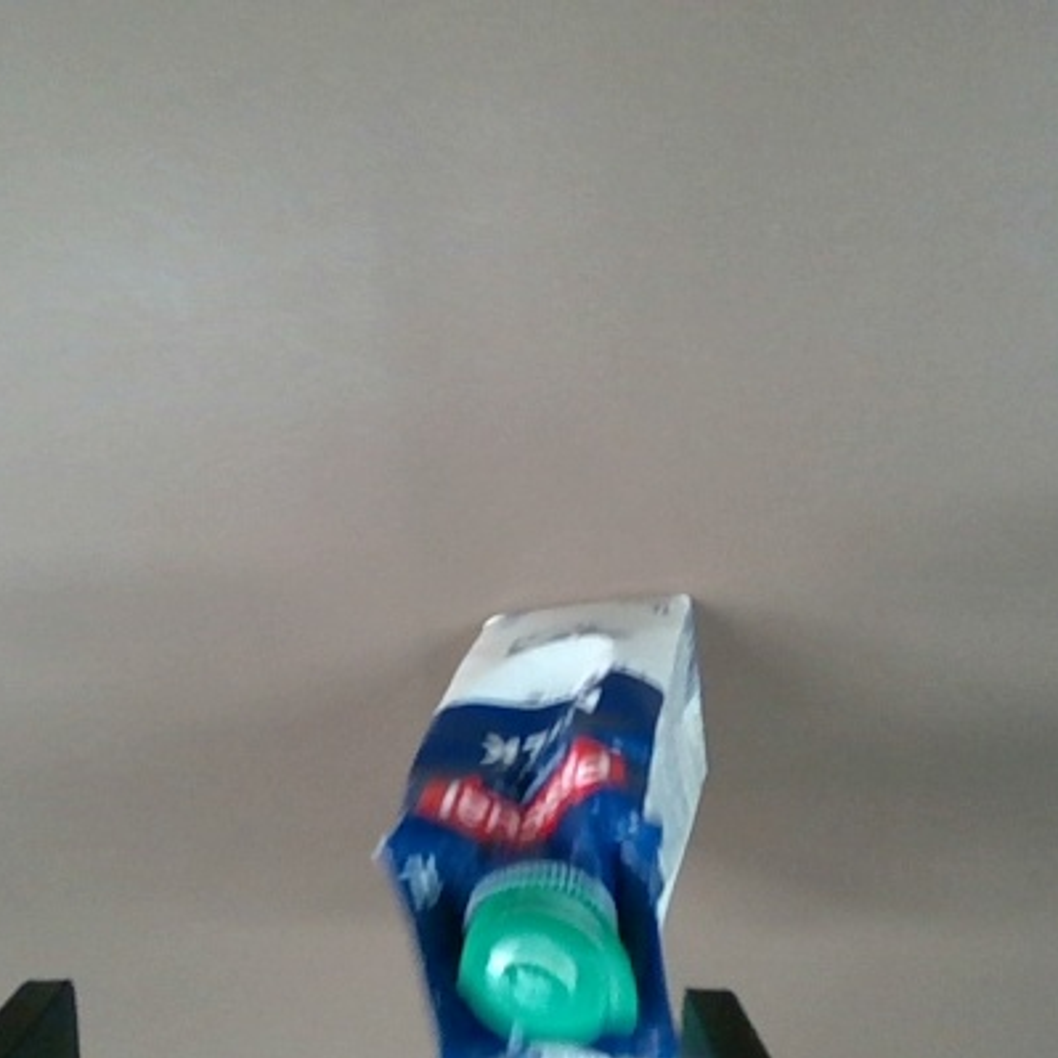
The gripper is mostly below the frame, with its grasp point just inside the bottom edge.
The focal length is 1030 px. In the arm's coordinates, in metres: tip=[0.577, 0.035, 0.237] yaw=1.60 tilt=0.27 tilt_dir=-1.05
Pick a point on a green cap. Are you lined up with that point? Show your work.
Green cap: at (542, 974)
Going straight down, the gripper lands at: (454, 884)
Gap right in the picture ≈ 0.020 m
Gap up in the picture ≈ -0.011 m
Picture right, in the arm's axes = (cos(yaw), sin(yaw)) = (cos(1.60), sin(1.60)) = (-0.029, 1.000)
Picture up, in the arm's axes = (-sin(yaw), cos(yaw)) = (-1.000, -0.029)
Move = gap right · picture right + gap up · picture up = 0.020 · (-0.029, 1.000) + (-0.011) · (-1.000, -0.029) = (0.010, 0.020) m
New position = tip + move = (0.577, 0.035) + (0.010, 0.020) = (0.587, 0.055) m
Distance to move = √(0.010² + 0.020²) = 0.022 m
Lined up (within 0.02 m)? 0.022 ≥ 0.02, so no
